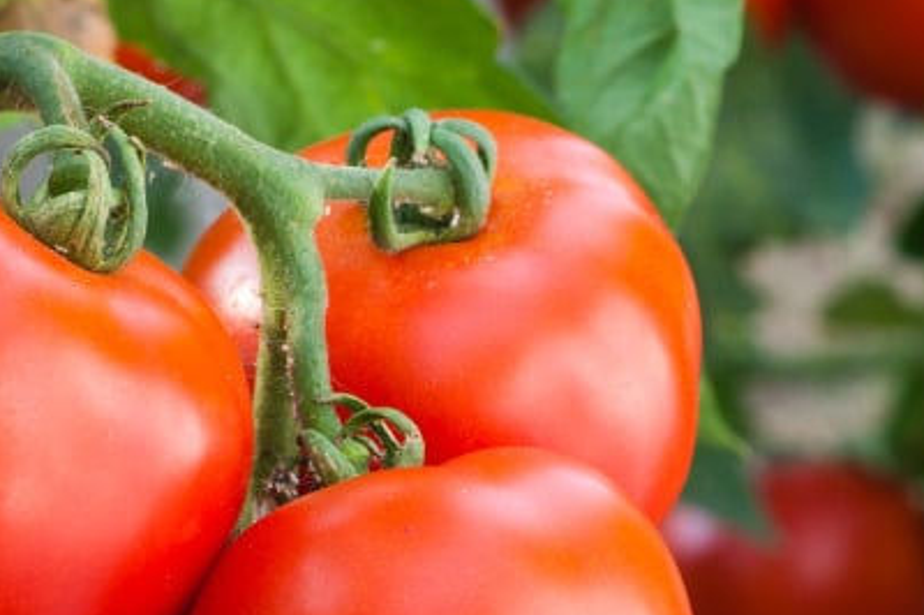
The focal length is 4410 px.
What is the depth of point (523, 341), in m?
0.547
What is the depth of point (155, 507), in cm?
51.7
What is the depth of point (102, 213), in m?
0.517
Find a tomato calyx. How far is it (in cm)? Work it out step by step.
Location: (82, 193)
Edge pixels: (33, 130), (132, 255)
Size in pixels = sqrt((132 - 33)^2 + (255 - 130)^2) = 159 px
Real size ≈ 1.9 cm
Distance from the camera = focal length * real size / size in pixels = 4410 * 1.9 / 159 = 52.7 cm
